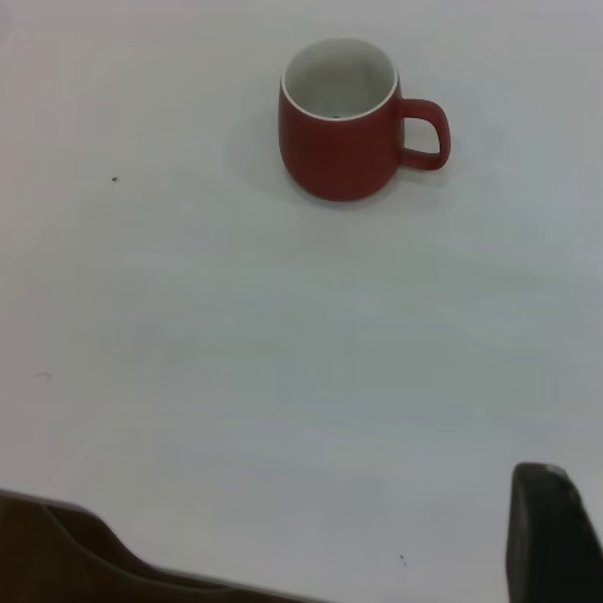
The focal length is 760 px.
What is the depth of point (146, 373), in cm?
51.3
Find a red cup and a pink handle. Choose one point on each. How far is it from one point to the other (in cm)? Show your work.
Red cup: pixel (339, 153), depth: about 52.6 cm
Pink handle: pixel (429, 112), depth: about 53.5 cm
Difference in the image plane: about 6.9 cm
Depth difference = 53.5 - 52.6 = 0.9 cm
Straight-line distance = sqrt(difference in the image plane^2 + depth difference^2) = sqrt(6.9^2 + 0.9^2) = 7.0 cm
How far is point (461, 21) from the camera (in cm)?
66.4
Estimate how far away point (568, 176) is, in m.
0.581
